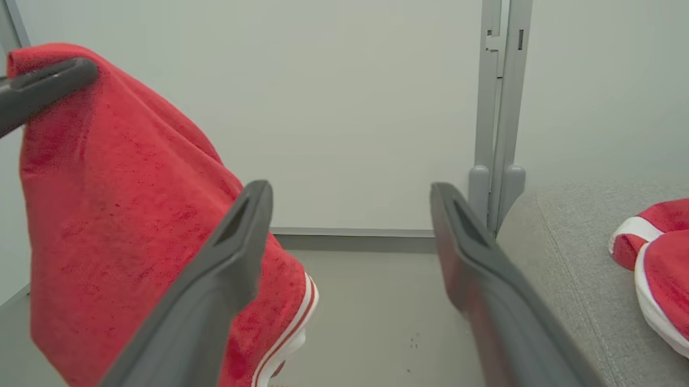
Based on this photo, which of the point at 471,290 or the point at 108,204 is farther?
the point at 108,204

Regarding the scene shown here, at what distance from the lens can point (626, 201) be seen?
43.7 cm

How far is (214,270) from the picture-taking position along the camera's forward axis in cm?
8.3

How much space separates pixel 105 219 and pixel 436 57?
674 millimetres

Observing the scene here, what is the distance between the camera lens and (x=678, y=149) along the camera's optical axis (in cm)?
73.0

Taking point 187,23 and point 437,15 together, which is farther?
point 187,23

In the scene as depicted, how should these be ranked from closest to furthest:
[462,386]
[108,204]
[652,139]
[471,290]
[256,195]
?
[471,290], [256,195], [108,204], [462,386], [652,139]

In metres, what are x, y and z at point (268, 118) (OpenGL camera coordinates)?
(-0.162, 0.158, -0.829)

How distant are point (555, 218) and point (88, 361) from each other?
454 millimetres

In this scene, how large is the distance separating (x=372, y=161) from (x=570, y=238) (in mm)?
469

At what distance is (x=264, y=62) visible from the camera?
2.526 ft

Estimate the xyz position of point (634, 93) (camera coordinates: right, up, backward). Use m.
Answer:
(0.515, 0.177, -0.695)

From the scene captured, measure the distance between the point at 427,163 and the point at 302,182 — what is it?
0.906 feet

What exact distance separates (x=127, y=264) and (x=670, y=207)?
0.439 metres

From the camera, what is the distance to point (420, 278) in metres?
0.873

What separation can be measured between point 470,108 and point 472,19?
0.162 meters

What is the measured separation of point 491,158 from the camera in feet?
2.621

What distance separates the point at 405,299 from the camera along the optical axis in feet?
2.697

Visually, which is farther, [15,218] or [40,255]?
[15,218]

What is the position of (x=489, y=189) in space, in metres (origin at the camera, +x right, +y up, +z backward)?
(0.296, 0.009, -0.822)

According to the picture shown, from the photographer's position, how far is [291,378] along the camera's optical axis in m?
0.689

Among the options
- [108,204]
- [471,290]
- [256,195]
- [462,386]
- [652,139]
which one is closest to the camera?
[471,290]

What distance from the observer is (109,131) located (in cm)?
16.6
